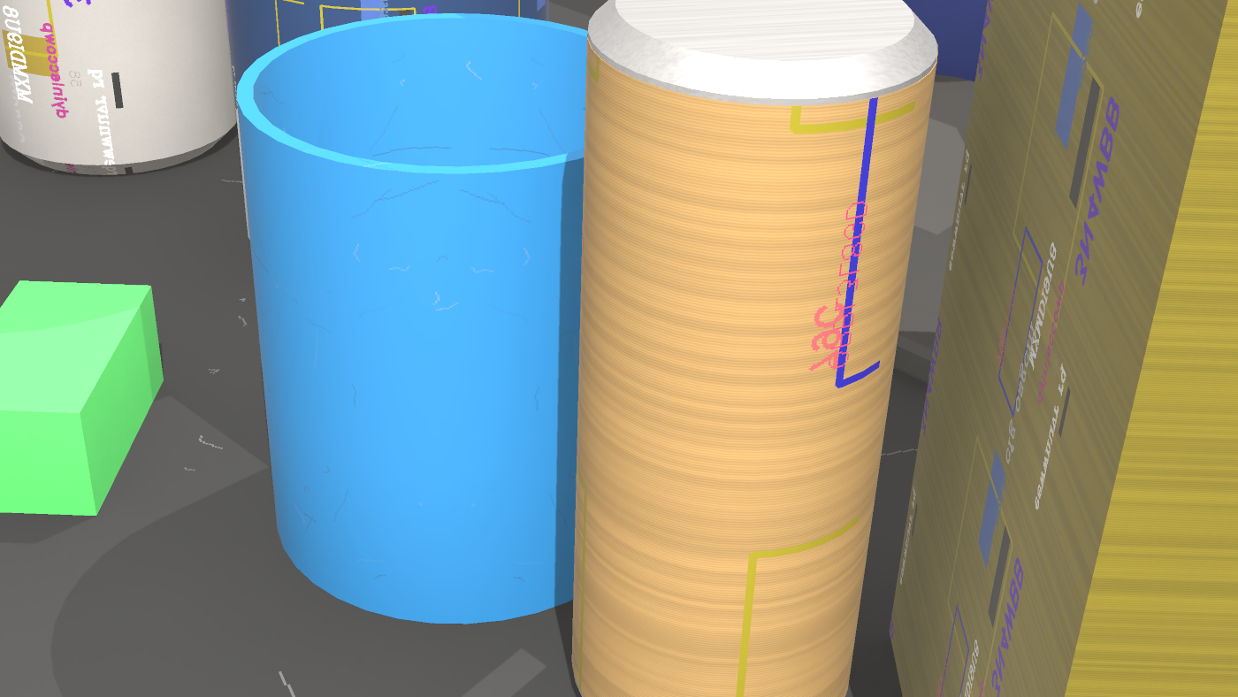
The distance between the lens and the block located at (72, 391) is 34.1 centimeters.
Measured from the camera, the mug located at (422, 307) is 28.4 centimeters away.
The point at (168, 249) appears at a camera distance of 45.5 centimeters.
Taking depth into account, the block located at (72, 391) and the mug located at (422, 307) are 10.1 centimeters apart.
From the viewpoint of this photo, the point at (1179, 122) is 16.7 centimeters away.
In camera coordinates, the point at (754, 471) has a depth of 25.2 centimeters.
